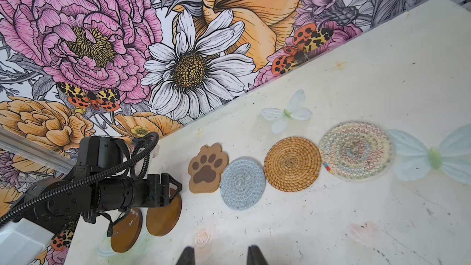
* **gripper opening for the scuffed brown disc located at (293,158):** 105 mm
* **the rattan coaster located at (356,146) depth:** 344 mm
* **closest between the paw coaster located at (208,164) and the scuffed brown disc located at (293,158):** the scuffed brown disc
